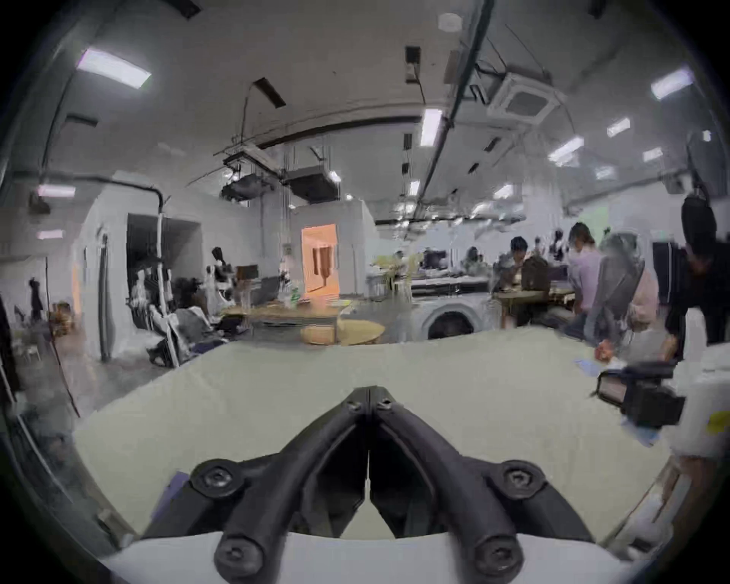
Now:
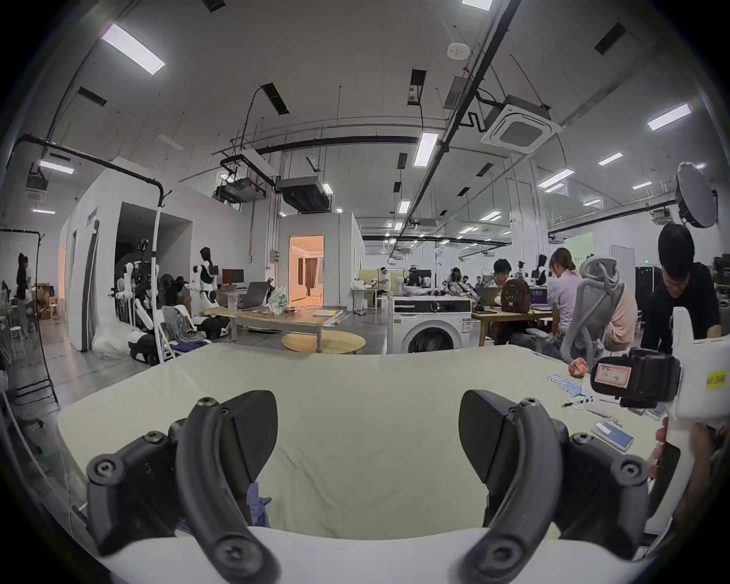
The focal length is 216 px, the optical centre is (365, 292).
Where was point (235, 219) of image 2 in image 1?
[245, 216]
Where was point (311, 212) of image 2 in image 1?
[320, 202]
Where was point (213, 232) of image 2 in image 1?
[223, 231]
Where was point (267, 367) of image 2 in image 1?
[283, 364]
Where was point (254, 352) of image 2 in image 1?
[269, 348]
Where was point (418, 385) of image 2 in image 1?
[439, 375]
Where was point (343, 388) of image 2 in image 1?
[360, 382]
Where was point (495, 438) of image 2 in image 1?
on the gripper
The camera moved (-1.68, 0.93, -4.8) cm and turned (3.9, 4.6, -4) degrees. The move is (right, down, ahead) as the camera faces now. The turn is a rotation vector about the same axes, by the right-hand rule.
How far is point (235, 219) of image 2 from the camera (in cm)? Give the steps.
In image 1: (245, 216)
Lens distortion: too large to triangulate
Depth by eye: about 513.1 cm
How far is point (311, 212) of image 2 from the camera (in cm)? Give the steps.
In image 1: (320, 202)
Lens distortion: too large to triangulate
Depth by eye: about 629.5 cm
